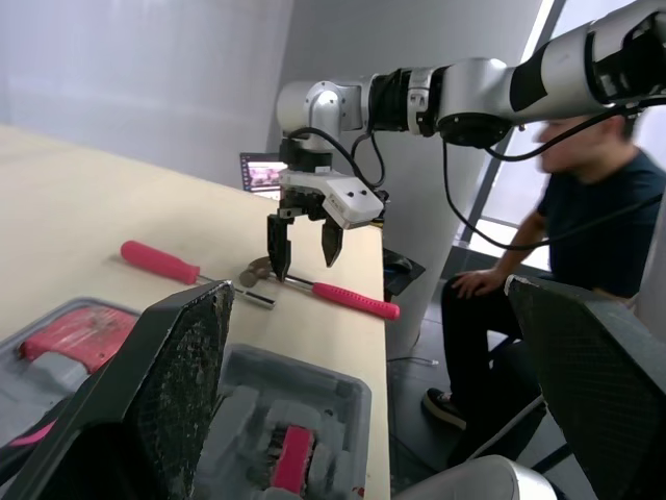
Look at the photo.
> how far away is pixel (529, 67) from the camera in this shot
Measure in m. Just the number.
0.329
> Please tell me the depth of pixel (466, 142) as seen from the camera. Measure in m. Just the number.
0.381
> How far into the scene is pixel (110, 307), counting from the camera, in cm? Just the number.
31.6
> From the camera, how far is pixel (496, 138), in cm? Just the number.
37.1
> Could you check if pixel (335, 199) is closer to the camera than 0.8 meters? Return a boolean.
True
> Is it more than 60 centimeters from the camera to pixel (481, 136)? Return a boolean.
False
